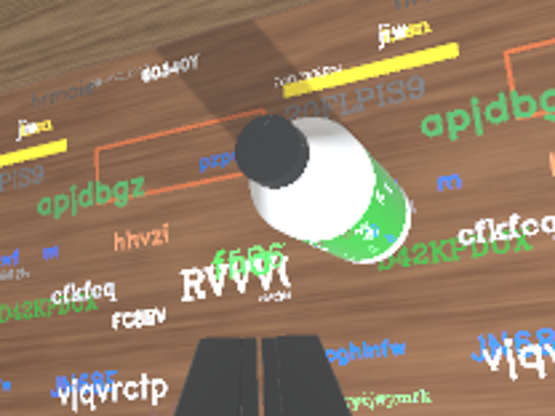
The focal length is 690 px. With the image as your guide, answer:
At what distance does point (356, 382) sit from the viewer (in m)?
0.432

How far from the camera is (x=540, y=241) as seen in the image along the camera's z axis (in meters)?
0.410

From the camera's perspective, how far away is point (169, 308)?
48.9 cm

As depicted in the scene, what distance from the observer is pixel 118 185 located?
0.524 m

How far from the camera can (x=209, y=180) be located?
19.55 inches

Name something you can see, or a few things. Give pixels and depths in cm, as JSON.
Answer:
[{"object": "bottle", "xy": [324, 188], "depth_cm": 31.6}]
